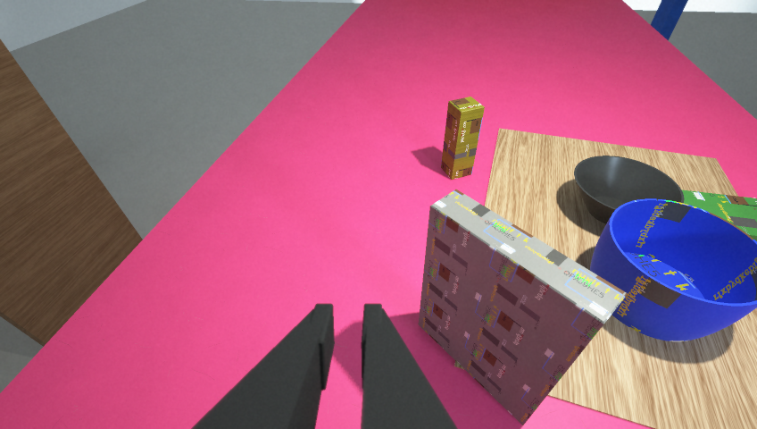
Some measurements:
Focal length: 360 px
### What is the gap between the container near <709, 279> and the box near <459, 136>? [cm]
19.6

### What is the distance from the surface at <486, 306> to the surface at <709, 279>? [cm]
29.3

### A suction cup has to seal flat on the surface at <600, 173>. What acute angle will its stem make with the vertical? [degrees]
56

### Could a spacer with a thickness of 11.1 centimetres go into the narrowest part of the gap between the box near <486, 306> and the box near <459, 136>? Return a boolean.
true

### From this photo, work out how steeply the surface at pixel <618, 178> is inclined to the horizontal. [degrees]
56

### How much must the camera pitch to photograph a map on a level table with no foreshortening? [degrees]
47

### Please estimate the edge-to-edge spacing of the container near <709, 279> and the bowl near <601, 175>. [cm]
0.5

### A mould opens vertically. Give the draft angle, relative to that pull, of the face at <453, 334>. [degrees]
0

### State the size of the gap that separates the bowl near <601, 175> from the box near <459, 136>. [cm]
12.9

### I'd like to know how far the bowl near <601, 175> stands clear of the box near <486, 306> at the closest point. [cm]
22.1

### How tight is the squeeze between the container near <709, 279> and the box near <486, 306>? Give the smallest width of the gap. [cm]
11.8

